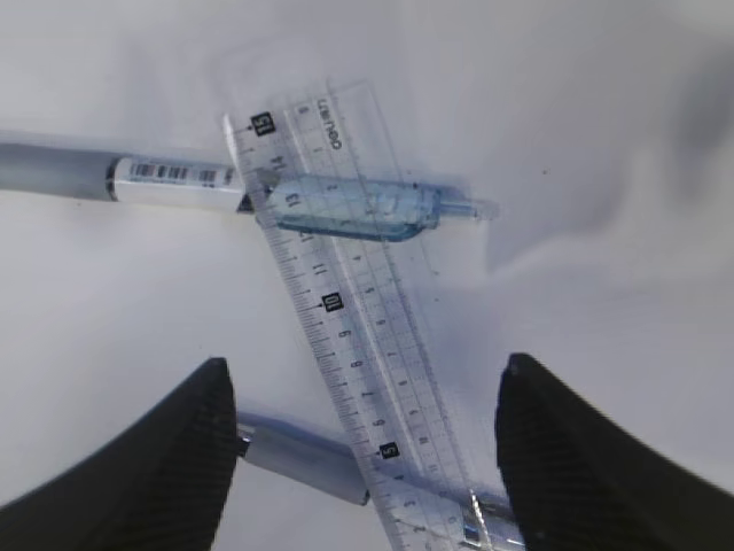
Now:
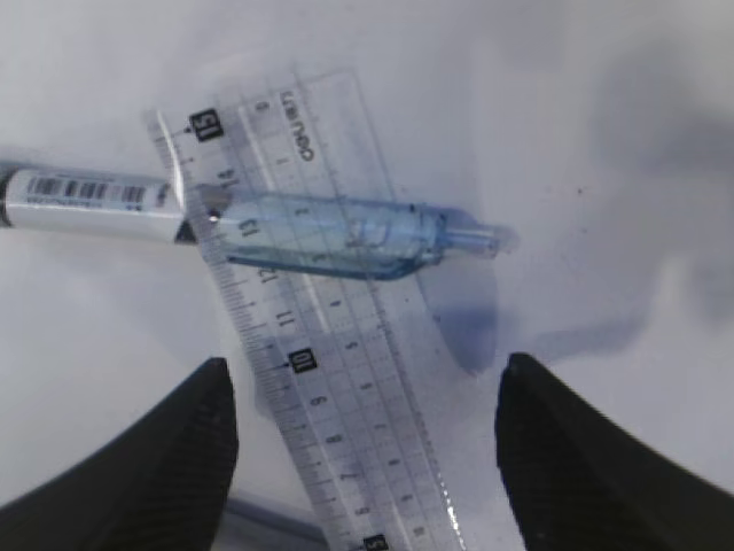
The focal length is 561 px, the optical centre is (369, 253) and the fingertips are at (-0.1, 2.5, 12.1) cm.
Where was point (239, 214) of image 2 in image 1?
[285, 190]
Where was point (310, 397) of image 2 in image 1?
[338, 331]
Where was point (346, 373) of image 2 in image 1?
[366, 312]
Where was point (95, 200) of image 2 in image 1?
[180, 179]
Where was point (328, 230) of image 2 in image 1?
[352, 201]
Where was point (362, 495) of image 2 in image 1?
[378, 410]
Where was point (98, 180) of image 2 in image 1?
[180, 166]
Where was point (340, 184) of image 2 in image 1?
[360, 166]
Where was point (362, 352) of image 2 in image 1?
[378, 295]
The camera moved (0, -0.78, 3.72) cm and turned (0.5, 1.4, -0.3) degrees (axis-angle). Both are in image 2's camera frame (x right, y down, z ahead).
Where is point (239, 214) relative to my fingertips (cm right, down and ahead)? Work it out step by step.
Same point in image 1: (285, 190)
Lens distortion: small
With the camera's turn undone = (285, 190) rotated by (-0.5, -1.4, 0.3) degrees = (271, 194)
Parallax in x = 271 - 239 = 32 px
Pixels from centre = 271 - 369 = -98 px
Depth = (focal length × move right - pixels from centre × move ahead) / parallax = (561 × 0 - (-98) × 3.72) / 32 = (0 - (-364.56)) / 32 = 364.56 / 32 = 11.4 cm
Right of the camera = (x - centre x) × depth / focal length = (239 - 369) × 11.4 / 561 = -2.6 cm
Down from the camera = (y - centre y) × depth / focal length = (214 - 253) × 11.4 / 561 = -0.8 cm
From the fingertips = (right, down, depth) - fingertips = (-2.6, -0.8, 11.4) - (-0.1, 2.5, 12.1) = (-2.5, -3.3, -0.7) cm
Would the fingertips close on that exact spot? no
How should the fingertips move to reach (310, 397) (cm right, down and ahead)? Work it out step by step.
Same point in image 1: (338, 331)
Lens distortion: small
With the camera's turn undone = (338, 331) rotated by (-0.5, -1.4, 0.3) degrees = (324, 336)
Parallax in y = 336 - 397 = -61 px
Pixels from centre = 336 - 253 = 83 px
Depth = (focal length × move down - pixels from centre × move ahead) / parallax = (561 × (-0.78) - 83 × 3.72) / (-61) = (-437.58 - 308.76) / (-61) = -746.34 / (-61) = 12.2 cm
Right of the camera = (x - centre x) × depth / focal length = (310 - 369) × 12.2 / 561 = -1.3 cm
Down from the camera = (y - centre y) × depth / focal length = (397 - 253) × 12.2 / 561 = 3.1 cm
From the fingertips = (right, down, depth) - fingertips = (-1.3, 3.1, 12.2) - (-0.1, 2.5, 12.1) = (-1.2, 0.6, 0.1) cm
Would the fingertips close on that exact spot? yes
